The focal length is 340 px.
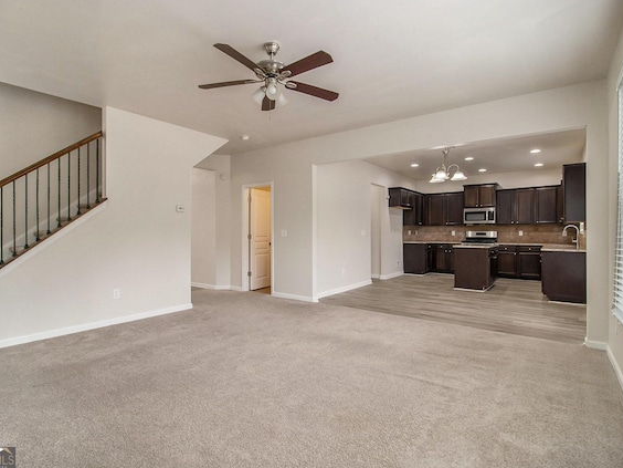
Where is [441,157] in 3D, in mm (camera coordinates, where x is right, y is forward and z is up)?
(2653, 7101, 1565)

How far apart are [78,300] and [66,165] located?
2.07m

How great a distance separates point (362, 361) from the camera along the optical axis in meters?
3.06

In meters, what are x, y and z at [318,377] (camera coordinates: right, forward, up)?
(0.05, 2.70, -1.14)

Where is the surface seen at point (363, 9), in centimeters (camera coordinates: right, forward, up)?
(36, 238, 156)

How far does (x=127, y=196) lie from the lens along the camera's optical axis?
442cm

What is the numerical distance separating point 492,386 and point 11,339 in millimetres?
4514

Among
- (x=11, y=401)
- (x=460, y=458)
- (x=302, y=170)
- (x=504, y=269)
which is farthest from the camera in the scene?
(x=504, y=269)

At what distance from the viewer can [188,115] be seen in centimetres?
450

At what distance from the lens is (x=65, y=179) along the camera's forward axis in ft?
15.5

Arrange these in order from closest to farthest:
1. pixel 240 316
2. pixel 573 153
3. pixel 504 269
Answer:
pixel 240 316 < pixel 573 153 < pixel 504 269

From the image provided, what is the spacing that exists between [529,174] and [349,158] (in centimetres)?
591

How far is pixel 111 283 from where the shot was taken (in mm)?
4229

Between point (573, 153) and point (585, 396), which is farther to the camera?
point (573, 153)

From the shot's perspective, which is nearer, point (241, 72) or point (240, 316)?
point (241, 72)

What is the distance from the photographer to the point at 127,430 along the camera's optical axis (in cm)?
193

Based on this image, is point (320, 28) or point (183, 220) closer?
point (320, 28)

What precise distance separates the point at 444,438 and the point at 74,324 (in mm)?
4018

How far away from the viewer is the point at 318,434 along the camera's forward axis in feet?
6.36

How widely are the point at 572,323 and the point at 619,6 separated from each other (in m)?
3.52

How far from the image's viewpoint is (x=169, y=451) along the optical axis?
5.76 ft

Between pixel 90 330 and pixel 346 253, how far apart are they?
4455 millimetres

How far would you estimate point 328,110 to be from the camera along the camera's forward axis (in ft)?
14.0
